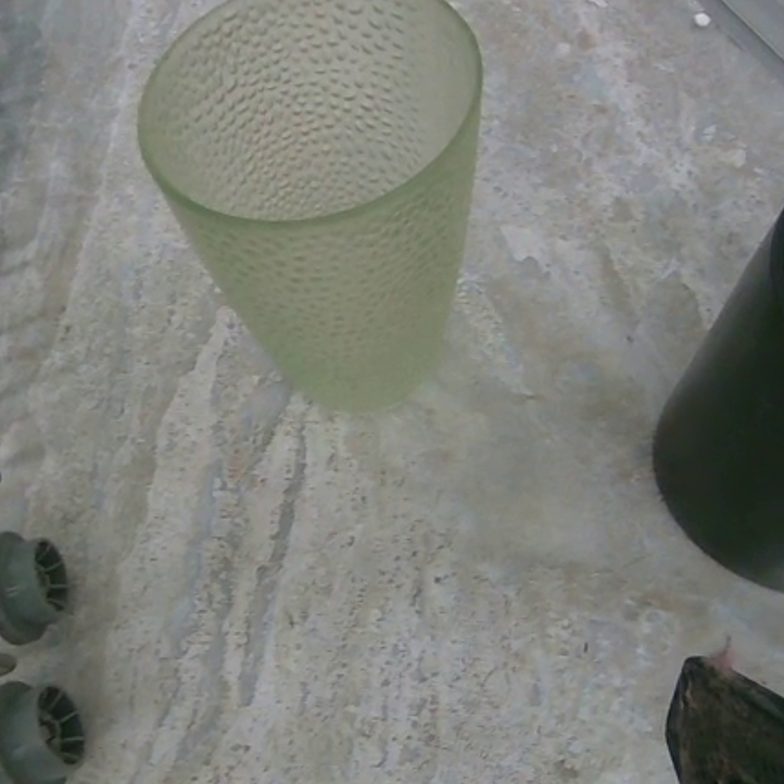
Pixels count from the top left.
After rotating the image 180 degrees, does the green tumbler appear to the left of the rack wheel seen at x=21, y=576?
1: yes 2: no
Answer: 1: yes
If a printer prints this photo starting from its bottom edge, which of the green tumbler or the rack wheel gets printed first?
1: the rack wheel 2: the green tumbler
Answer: 1: the rack wheel
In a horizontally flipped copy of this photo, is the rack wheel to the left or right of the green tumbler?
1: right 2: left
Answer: 1: right
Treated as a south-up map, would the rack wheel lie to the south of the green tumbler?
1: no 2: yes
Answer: 1: no
